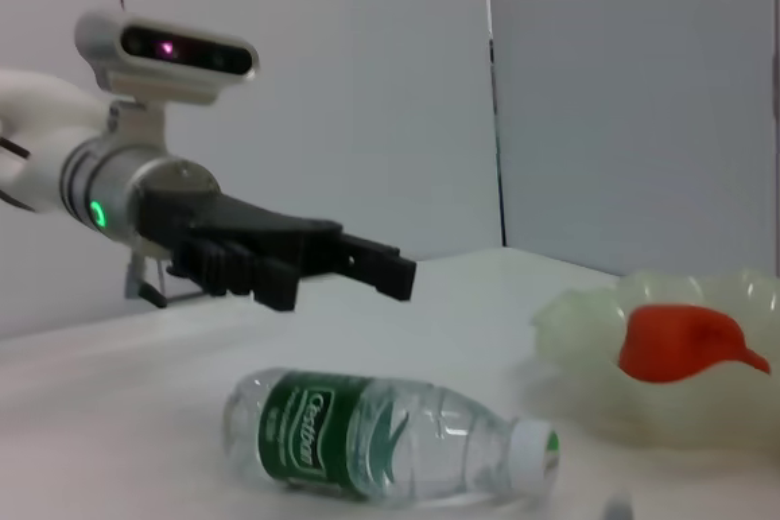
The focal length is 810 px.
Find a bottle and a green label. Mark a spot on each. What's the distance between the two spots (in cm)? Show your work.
Bottle: at (399, 441), depth: about 39.6 cm
Green label: at (310, 407), depth: about 41.7 cm
Difference in the image plane: about 4.8 cm
Depth difference = 41.7 - 39.6 = 2.1 cm
Straight-line distance = sqrt(difference in the image plane^2 + depth difference^2) = sqrt(4.8^2 + 2.1^2) = 5.2 cm
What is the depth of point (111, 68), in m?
0.45
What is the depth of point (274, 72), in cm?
88.5
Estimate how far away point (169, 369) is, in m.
0.66
